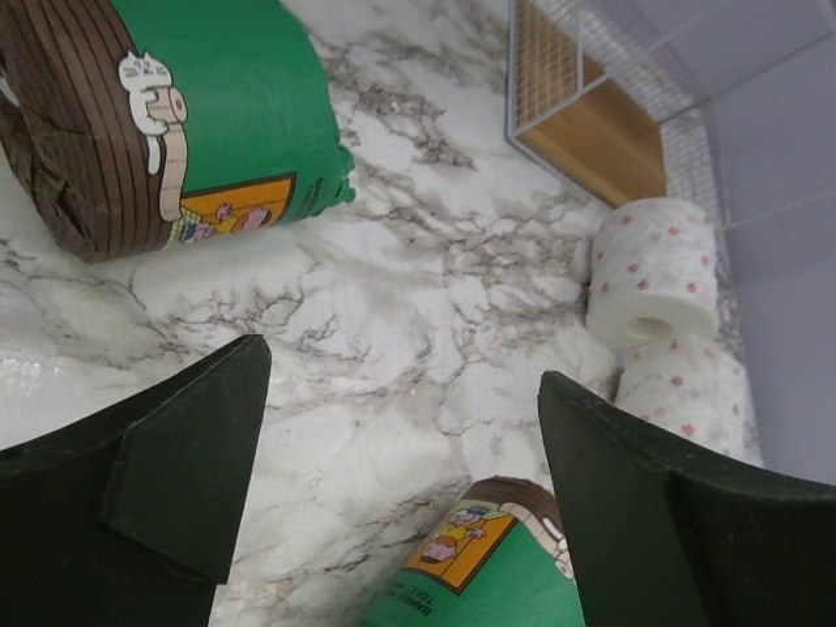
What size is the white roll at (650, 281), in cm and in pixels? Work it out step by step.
Actual span: about 13.5 cm
Opposite edges: (648, 199), (653, 340)
Span in the image = sqrt((653 - 648)^2 + (340 - 199)^2) = 141 px
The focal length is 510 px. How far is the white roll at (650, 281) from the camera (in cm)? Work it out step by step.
Distance from the camera = focal length * actual span / span in the image = 510 * 13.5 / 141 = 48.8 cm
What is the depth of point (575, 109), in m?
0.56
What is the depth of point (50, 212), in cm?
21.5
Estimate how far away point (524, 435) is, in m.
0.42
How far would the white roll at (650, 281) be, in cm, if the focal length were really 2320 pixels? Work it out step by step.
Distance from the camera = focal length * actual span / span in the image = 2320 * 13.5 / 141 = 222.1 cm
